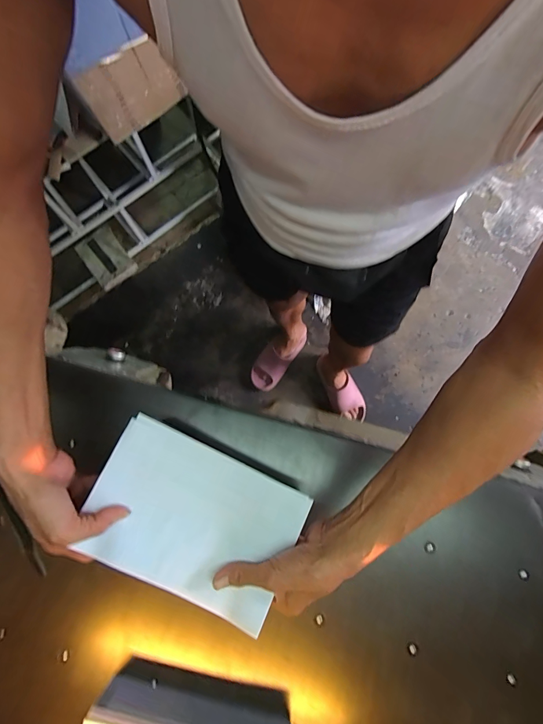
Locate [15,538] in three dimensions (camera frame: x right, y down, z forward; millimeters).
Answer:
(-327, 226, 444)

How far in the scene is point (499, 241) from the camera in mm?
1519

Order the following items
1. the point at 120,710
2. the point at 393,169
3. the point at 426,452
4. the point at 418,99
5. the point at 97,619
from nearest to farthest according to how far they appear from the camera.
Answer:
the point at 418,99 < the point at 393,169 < the point at 426,452 < the point at 120,710 < the point at 97,619

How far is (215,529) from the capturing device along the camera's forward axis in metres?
0.379

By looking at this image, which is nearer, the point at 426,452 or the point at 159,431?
the point at 426,452

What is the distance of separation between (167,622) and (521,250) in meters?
1.803

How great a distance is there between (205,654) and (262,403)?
37.41 inches

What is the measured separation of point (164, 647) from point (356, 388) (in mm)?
1023

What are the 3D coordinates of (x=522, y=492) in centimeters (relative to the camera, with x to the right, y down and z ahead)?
(32.7, 16.9, 45.3)

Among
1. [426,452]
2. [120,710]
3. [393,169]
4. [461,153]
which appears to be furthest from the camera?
[120,710]

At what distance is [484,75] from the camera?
6.64 inches

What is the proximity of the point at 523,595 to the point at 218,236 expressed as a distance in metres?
1.459

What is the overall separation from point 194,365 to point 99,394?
903 millimetres

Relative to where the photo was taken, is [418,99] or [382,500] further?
[382,500]

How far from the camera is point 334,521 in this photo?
34.6cm

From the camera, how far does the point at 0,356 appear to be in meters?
0.311

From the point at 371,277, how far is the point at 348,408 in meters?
0.861

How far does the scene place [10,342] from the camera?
0.316 metres

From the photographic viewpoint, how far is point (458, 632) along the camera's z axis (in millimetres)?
420

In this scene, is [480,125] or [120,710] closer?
[480,125]

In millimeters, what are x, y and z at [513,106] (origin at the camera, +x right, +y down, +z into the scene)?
(124, -131, 179)

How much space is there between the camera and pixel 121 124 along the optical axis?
0.935 m

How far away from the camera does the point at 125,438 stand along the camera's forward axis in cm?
38.4
